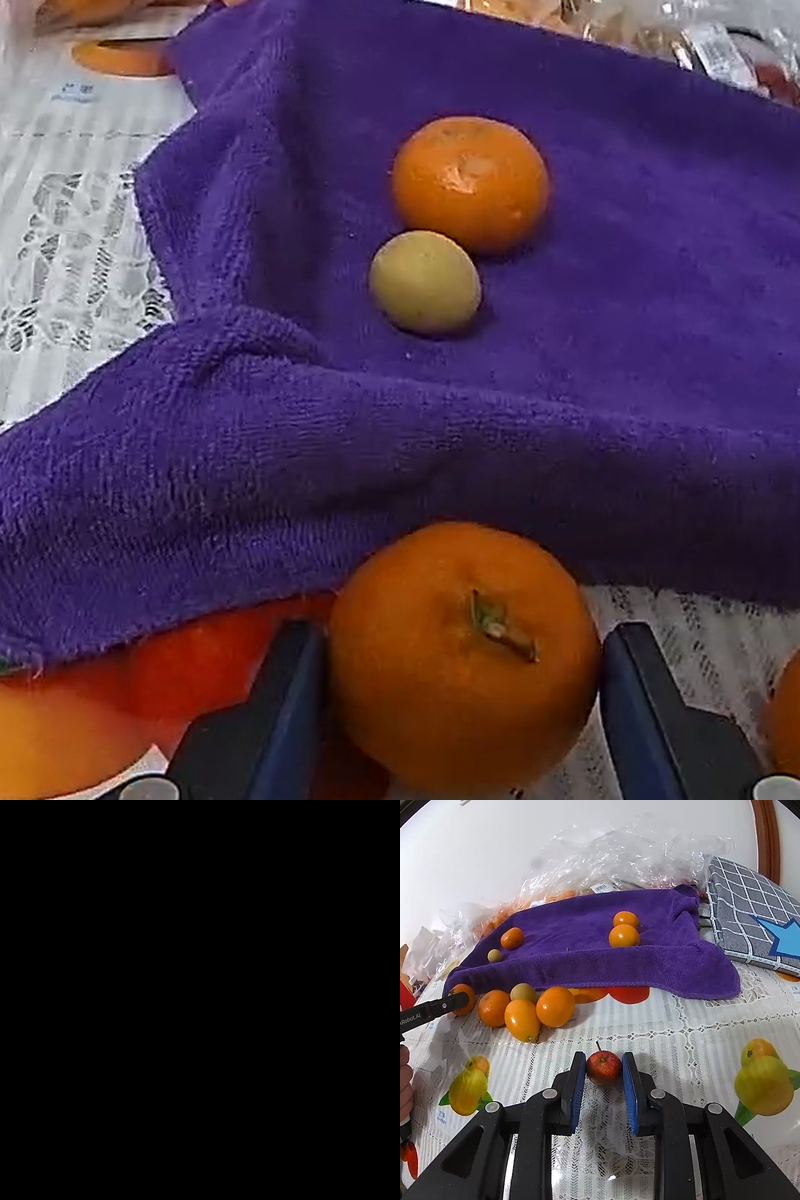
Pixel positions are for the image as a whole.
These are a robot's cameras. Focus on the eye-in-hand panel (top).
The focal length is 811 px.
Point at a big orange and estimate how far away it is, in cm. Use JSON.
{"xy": [465, 656], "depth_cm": 10.2}
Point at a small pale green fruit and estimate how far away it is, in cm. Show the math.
Pixel: (425, 284)
Edge pixels: (368, 284), (480, 284)
Size in pixels = 480 − 368 = 112 px
Actual size ≈ 2.6 cm
Distance = focal length × actual size / size in pixels = 811 × 2.6 / 112 = 18.8 cm
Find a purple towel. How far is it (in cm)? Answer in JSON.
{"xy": [610, 341], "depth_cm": 21.0}
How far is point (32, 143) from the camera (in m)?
0.212
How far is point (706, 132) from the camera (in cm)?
30.5
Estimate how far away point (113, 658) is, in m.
0.121
